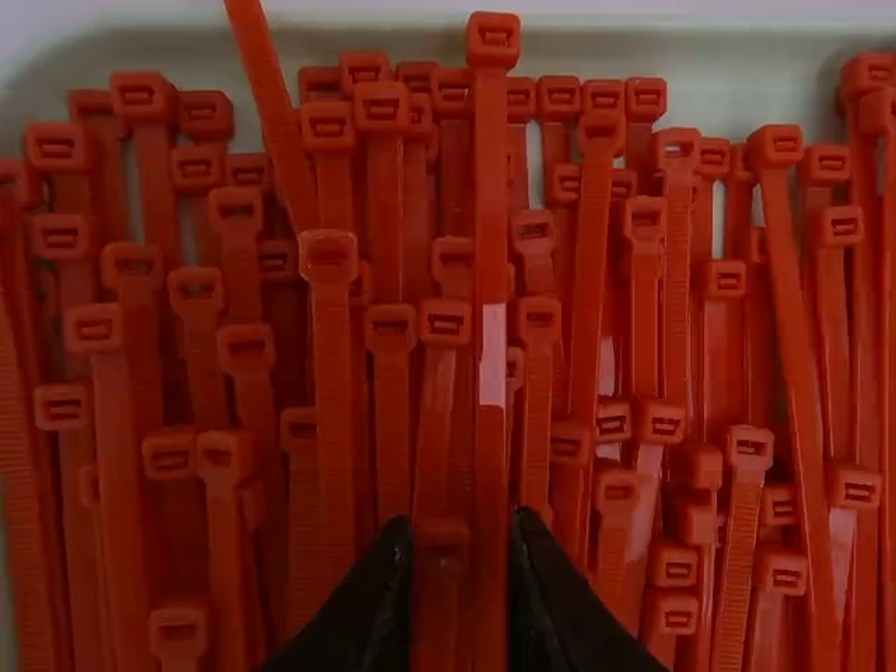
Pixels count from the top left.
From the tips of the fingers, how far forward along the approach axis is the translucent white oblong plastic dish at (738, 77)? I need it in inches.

Around 2.4 in to go.

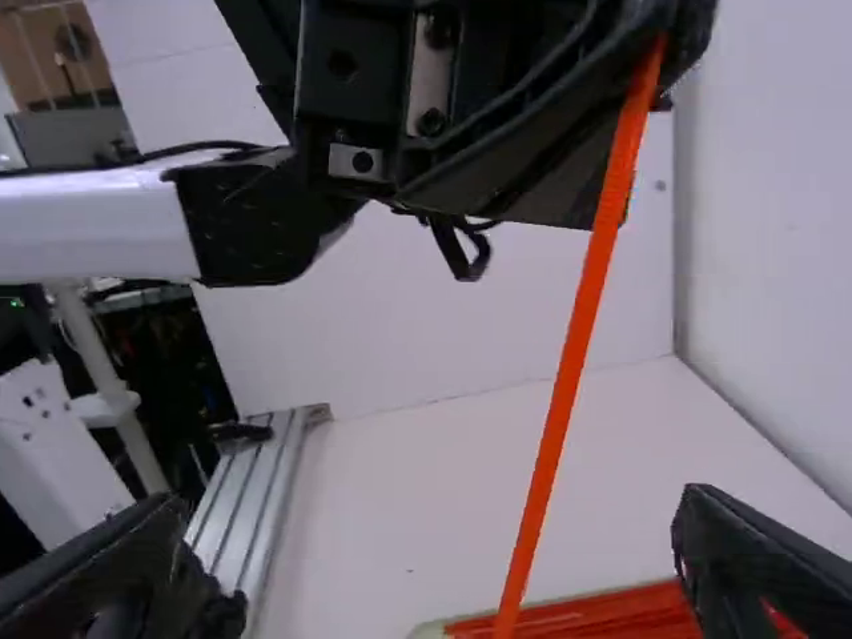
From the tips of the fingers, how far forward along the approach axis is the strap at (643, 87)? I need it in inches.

Around 0.9 in to go.

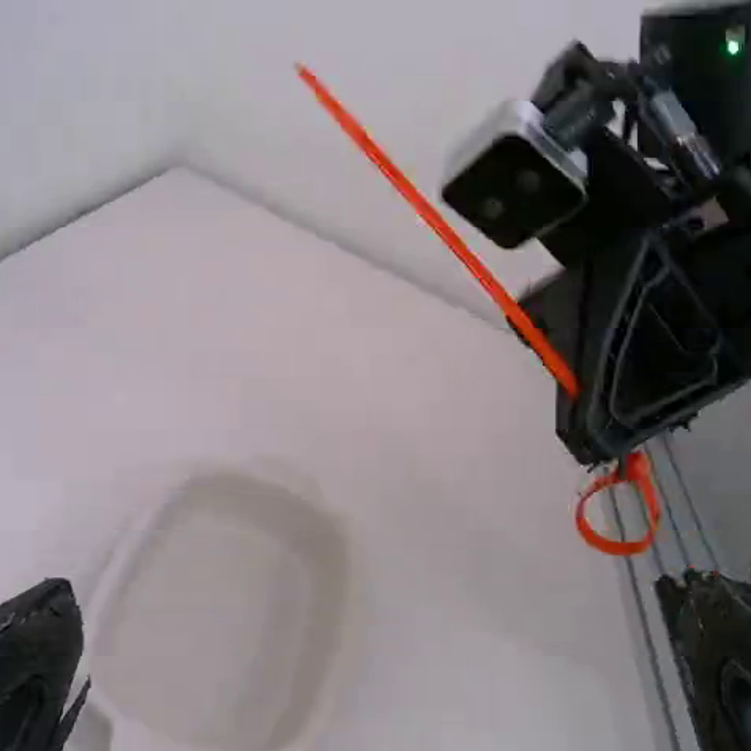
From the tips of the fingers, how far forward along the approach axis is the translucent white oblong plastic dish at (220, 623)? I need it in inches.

Around 8.4 in to go.

